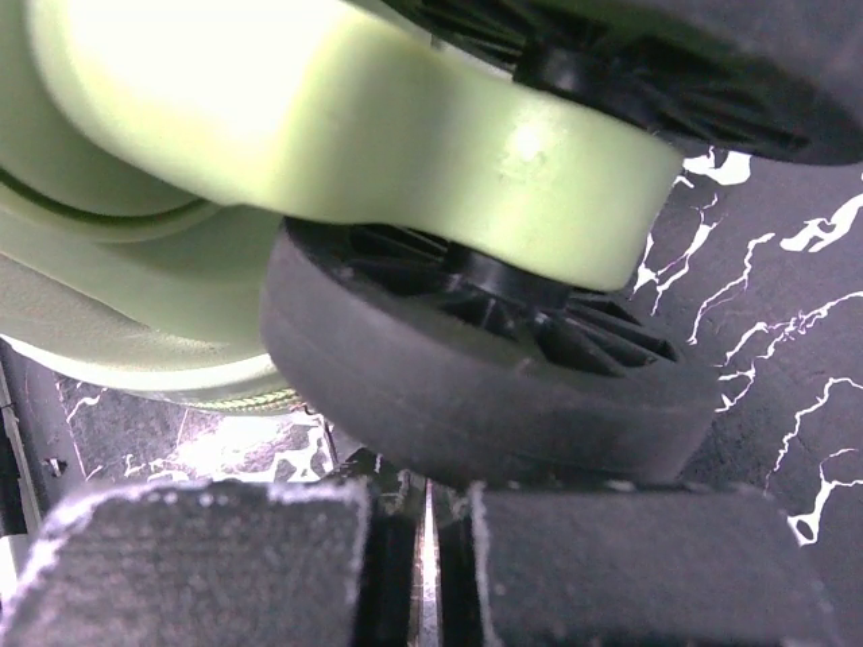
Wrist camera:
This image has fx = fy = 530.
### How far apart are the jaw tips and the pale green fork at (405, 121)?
9.6 centimetres

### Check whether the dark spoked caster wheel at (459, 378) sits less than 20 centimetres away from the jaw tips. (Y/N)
Y

